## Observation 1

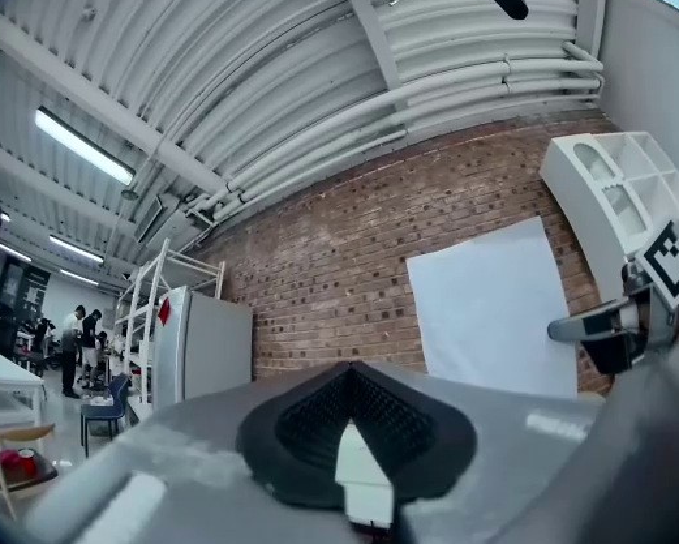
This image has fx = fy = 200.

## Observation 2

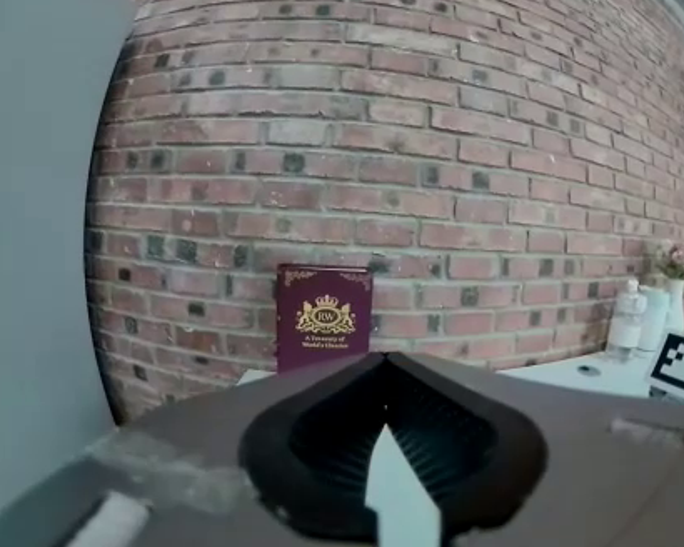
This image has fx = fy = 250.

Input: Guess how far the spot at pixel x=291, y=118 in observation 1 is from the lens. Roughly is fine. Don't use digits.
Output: One hundred thirty-four centimetres.
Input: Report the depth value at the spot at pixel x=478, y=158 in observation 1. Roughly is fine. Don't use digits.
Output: Ninety-nine centimetres.
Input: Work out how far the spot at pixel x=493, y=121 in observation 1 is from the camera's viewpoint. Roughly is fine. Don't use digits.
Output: Ninety-nine centimetres.
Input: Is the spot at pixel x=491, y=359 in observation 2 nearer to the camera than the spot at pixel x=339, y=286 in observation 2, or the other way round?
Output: The spot at pixel x=339, y=286 in observation 2.
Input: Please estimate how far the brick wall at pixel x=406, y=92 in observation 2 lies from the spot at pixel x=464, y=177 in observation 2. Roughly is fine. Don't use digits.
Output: Twenty centimetres.
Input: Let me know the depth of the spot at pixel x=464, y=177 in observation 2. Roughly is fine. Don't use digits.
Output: Forty-two centimetres.
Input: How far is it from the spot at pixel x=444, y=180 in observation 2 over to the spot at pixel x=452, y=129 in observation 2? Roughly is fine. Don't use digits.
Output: Eleven centimetres.
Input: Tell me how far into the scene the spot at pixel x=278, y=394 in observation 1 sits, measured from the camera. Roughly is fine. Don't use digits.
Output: Seven centimetres.
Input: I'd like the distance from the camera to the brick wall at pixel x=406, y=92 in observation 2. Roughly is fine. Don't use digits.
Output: Thirty-nine centimetres.
